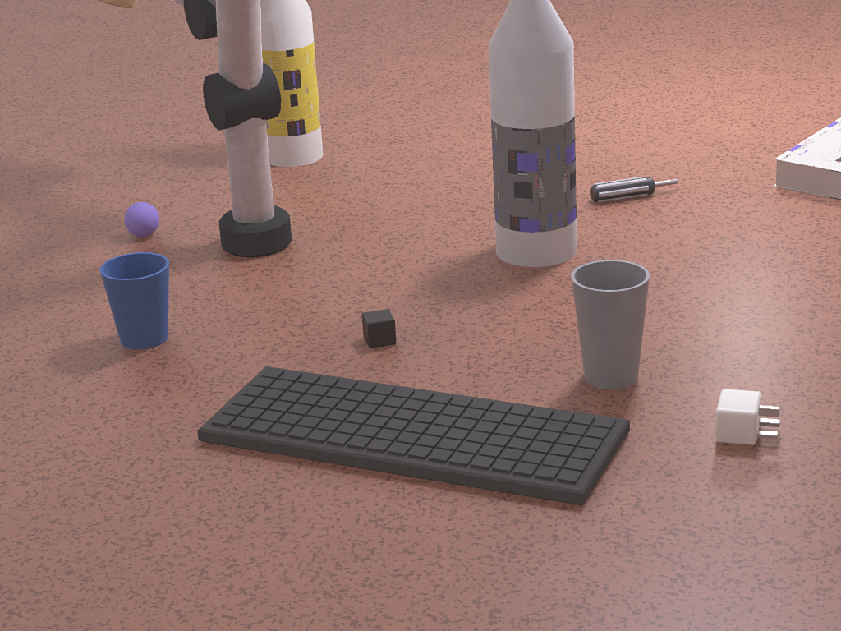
Operator: Please tell me the depth of the charger at (743, 417) as seen from the camera. (in cm) Tell me briefly.
Robot: About 148 cm from the camera.
Operator: Which one is deeper in the image, the ball at (141, 219) or the cup at (138, 297)? Answer in a sentence.
Robot: The ball lies farther out.
Operator: How far away from the viewer does the surface at (569, 195) sit? (in cm) Answer in a sentence.
Robot: Its depth is about 184 cm.
Operator: Which has the larger distance to the camera, the surface at (535, 482) or the surface at (283, 241)? Answer in a sentence.
Robot: That's the surface at (283, 241).
Operator: What's the range from the camera to the cube at (379, 328)? (in cm) Tell me briefly.
Robot: Depth: 170 cm.
Operator: How much distance separates the camera from the surface at (236, 179)? (in cm) Answer in a sentence.
Robot: The surface at (236, 179) sits about 191 cm away.
Operator: Depth estimate for the surface at (321, 282), please. (in cm) Tell me briefly.
Robot: 185 cm, roughly.
